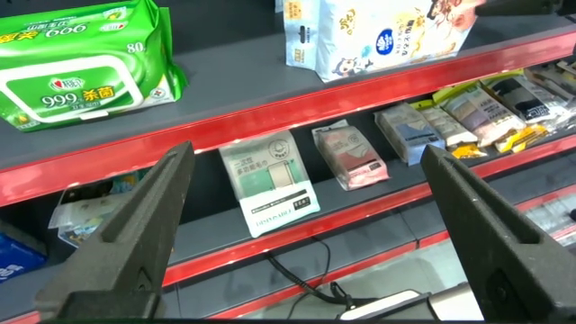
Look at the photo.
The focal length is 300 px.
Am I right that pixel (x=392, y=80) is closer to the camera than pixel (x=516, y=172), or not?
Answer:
yep
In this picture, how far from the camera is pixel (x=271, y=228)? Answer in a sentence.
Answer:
From the viewpoint of this photo, pixel (x=271, y=228) is 70.0 cm away.
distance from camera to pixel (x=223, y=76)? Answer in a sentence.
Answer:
From where the picture was taken, pixel (x=223, y=76) is about 41.2 cm away.
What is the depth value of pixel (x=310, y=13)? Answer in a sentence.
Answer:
The range from the camera to pixel (x=310, y=13) is 35.0 cm.
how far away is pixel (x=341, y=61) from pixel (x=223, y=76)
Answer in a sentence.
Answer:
Measured point to point, pixel (x=223, y=76) and pixel (x=341, y=61) are 16.2 cm apart.
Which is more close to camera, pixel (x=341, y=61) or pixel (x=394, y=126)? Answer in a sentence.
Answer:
Looking at pixel (x=341, y=61) and pixel (x=394, y=126), the camera sits closer to pixel (x=341, y=61).
